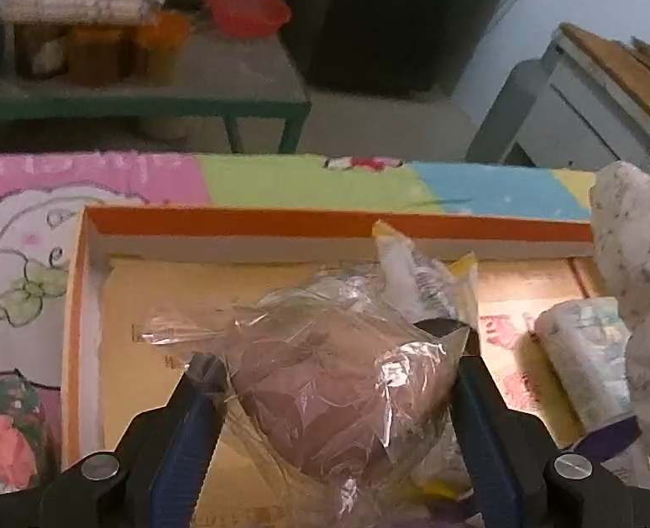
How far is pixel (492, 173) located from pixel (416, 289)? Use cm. Around 18.4cm
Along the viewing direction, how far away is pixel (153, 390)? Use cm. Around 17.3cm
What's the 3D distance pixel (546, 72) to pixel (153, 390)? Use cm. Around 144.5cm
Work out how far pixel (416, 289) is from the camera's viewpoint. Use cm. Around 18.7cm
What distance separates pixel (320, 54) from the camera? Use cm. Around 182.1cm
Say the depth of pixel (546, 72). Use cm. Around 130.3cm
